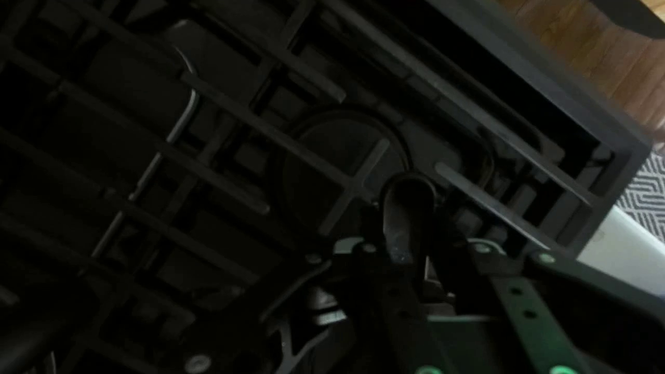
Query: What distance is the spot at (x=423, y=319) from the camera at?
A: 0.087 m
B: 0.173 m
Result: A
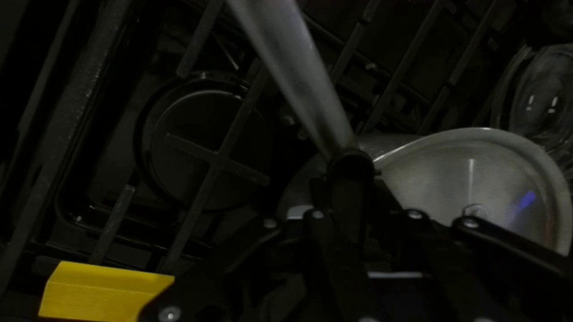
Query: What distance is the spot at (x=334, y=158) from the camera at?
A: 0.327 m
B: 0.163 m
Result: B
